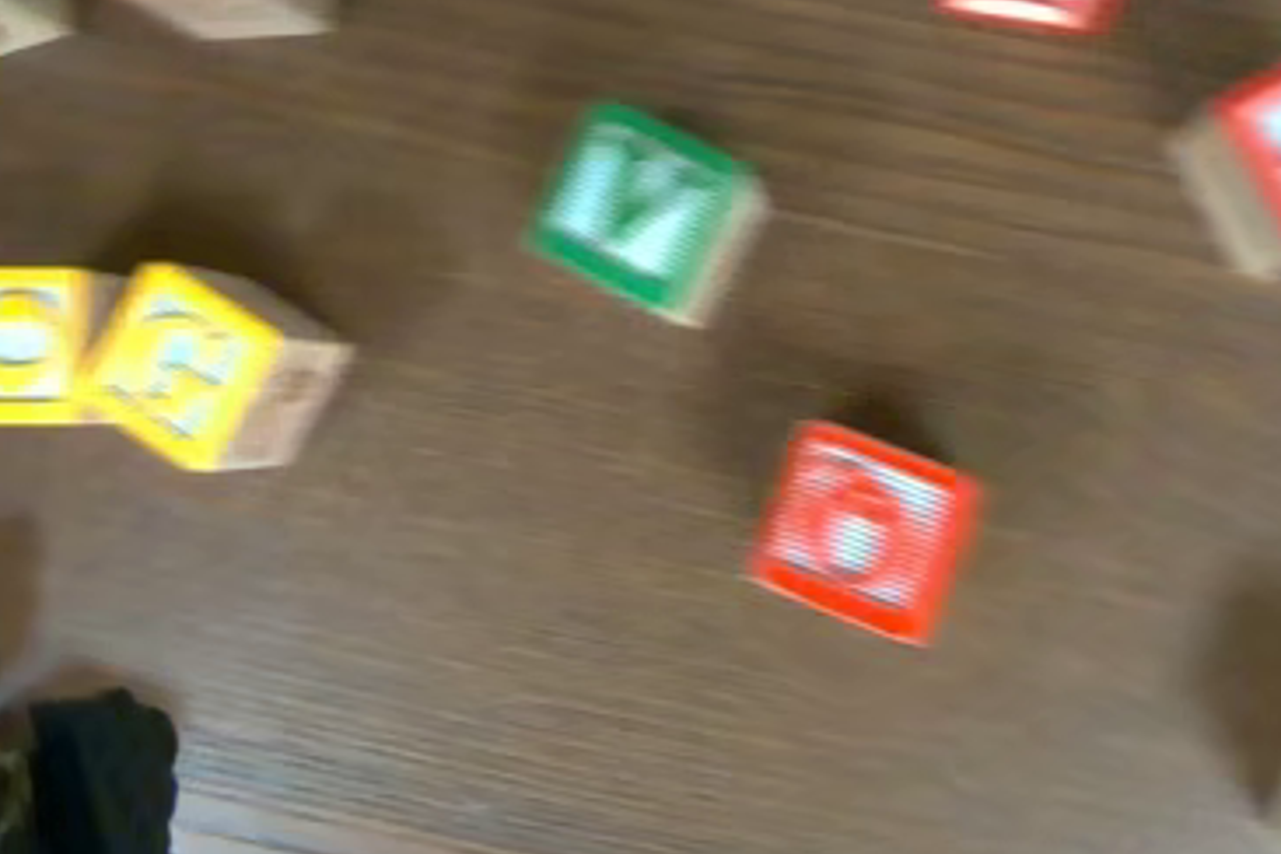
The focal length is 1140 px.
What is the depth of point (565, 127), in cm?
24.1
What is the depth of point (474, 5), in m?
0.25
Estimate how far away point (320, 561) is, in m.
0.24
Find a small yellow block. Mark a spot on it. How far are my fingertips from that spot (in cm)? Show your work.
Where the fingertips would meet: at (722, 749), depth: about 9.5 cm
Small yellow block: at (19, 313), depth: about 22.0 cm
Forward = object depth - fingertip depth = 22.0 - 9.5 = 12.5 cm
Right of the fingertips: about -13.8 cm
Down from the fingertips: about -4.0 cm
Total distance = sqrt(forward^2 + right^2 + down^2) = sqrt(12.5^2 + (-13.8)^2 + (-4.0)^2) = 19.0 cm
